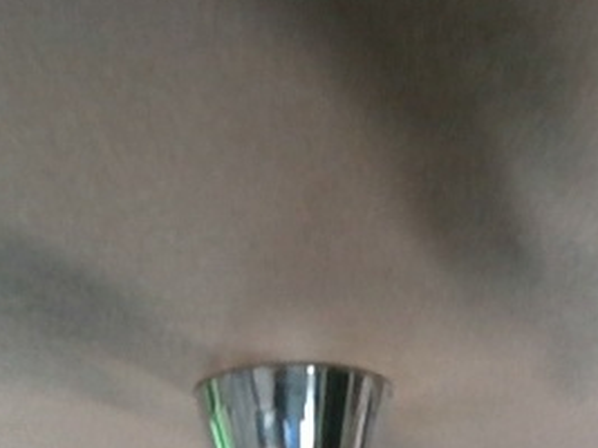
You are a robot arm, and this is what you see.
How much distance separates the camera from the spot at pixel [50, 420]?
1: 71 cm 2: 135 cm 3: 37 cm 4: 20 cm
4: 20 cm
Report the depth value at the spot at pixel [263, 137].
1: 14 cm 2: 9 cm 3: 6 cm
2: 9 cm
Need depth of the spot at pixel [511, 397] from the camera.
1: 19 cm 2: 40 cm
1: 19 cm
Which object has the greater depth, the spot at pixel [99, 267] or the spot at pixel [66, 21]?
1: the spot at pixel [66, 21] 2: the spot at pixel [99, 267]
2: the spot at pixel [99, 267]
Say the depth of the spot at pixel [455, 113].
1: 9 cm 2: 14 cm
1: 9 cm
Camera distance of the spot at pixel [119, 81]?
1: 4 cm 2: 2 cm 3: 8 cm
3: 8 cm
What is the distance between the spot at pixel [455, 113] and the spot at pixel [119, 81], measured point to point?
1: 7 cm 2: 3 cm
2: 3 cm
